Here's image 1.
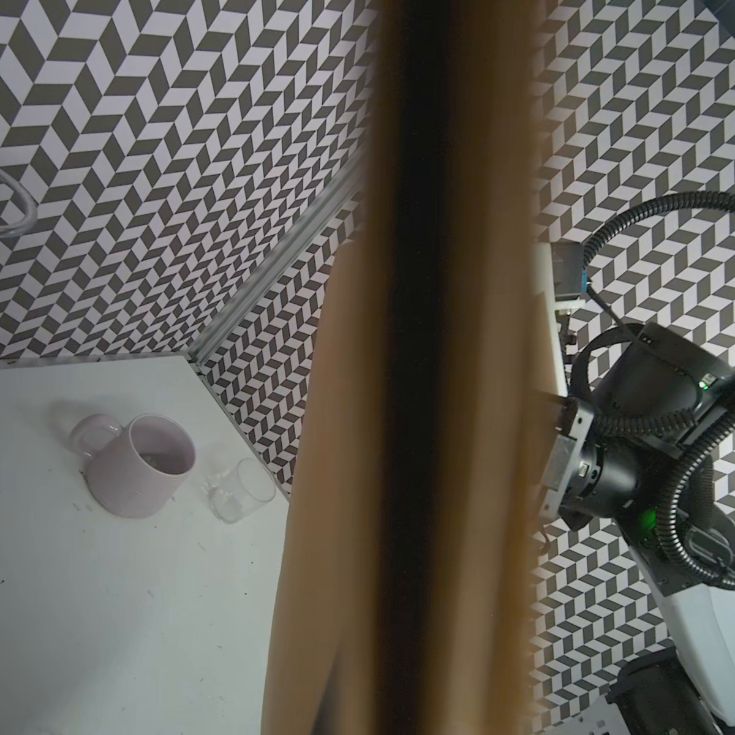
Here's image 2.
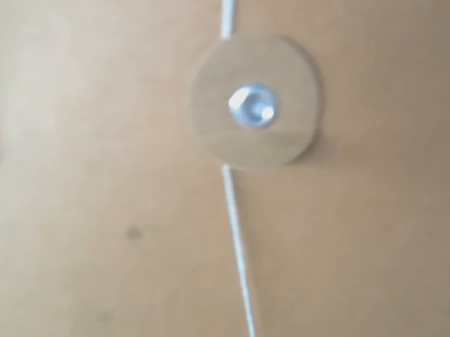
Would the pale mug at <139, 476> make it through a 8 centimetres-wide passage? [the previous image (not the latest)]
Nope

